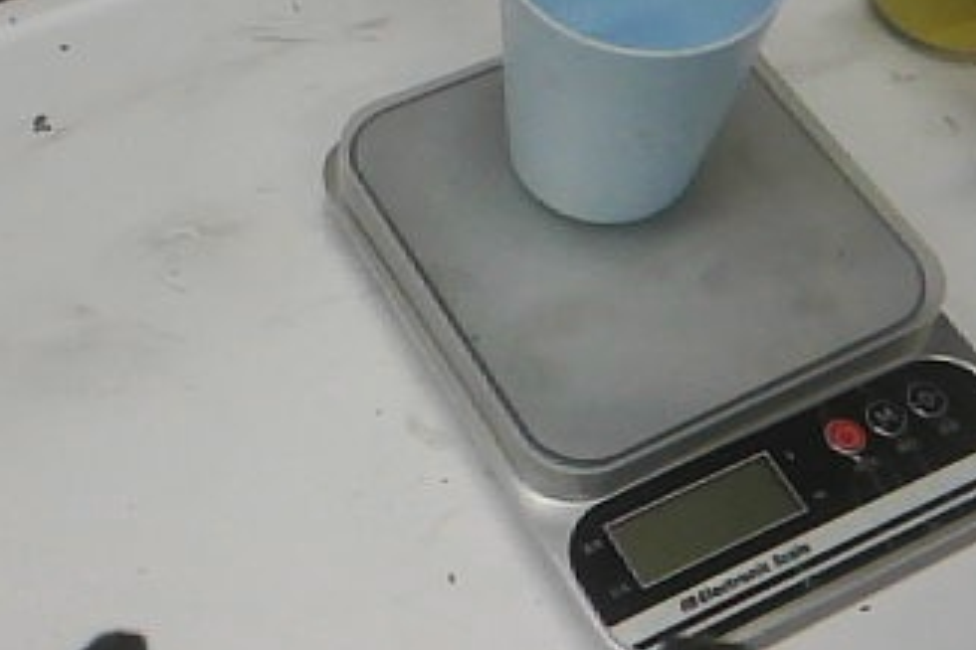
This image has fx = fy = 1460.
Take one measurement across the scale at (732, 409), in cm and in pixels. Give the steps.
Real size ≈ 14.4 cm
Edges: (479, 440), (876, 197)
Size in pixels = √((876 − 479)² + (440 − 197)²) = 465 px
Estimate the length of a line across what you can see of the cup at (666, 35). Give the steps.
Real size ≈ 6.5 cm
Edges: (502, 35), (759, 35)
Size in pixels = 759 − 502 = 257 px
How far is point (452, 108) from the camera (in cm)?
45.5
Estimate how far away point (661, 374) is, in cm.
40.9
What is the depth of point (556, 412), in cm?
40.1
